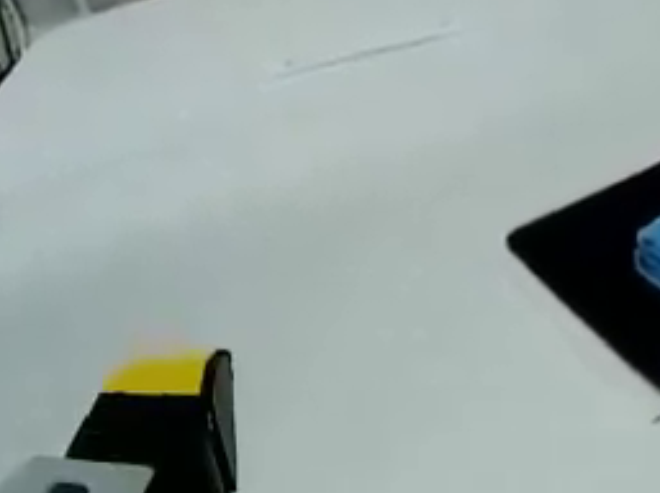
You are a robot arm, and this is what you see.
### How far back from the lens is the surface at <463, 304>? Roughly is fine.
31cm.

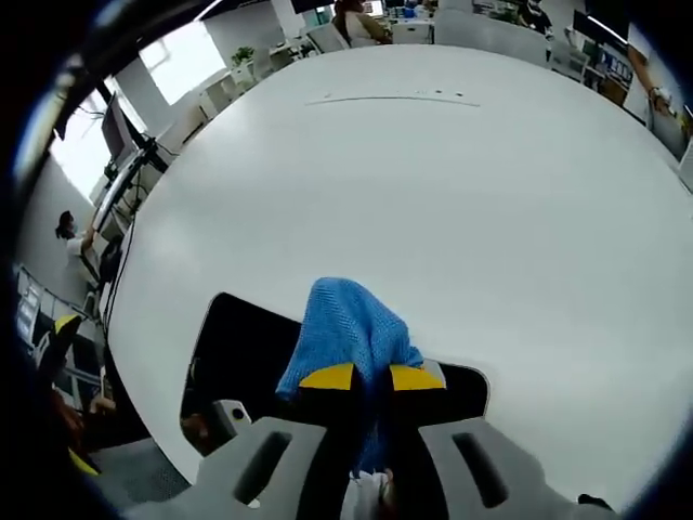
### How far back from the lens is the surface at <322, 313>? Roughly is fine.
13cm.

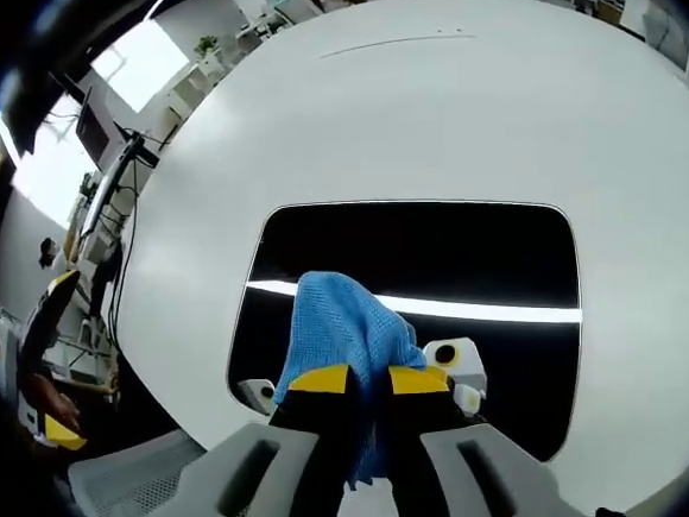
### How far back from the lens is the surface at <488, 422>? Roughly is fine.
9cm.

